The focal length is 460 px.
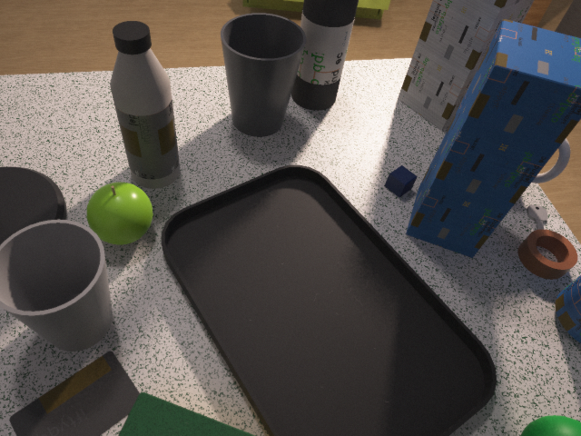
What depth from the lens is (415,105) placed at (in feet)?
2.01

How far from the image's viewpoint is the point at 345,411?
36.7 centimetres

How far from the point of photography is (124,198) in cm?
40.8

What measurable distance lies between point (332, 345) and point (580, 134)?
1.77m

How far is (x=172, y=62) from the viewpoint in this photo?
1795 millimetres

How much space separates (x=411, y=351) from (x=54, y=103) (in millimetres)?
499

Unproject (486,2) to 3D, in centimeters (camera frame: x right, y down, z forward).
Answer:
(19.9, -22.0, 48.0)

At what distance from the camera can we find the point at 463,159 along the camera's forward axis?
394 mm

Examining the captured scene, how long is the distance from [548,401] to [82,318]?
382mm

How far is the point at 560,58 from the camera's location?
0.34 metres

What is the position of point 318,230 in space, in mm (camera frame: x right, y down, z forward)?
(28, 13, 475)

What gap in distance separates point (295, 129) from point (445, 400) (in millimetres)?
342

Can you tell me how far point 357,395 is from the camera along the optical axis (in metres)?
0.38

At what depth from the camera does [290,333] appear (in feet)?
1.32

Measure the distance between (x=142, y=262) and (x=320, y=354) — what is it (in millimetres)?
186

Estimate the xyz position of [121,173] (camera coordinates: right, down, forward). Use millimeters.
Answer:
(-187, -50, 497)

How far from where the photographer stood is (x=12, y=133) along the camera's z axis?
51.6 centimetres

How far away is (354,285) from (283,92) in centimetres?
22.5
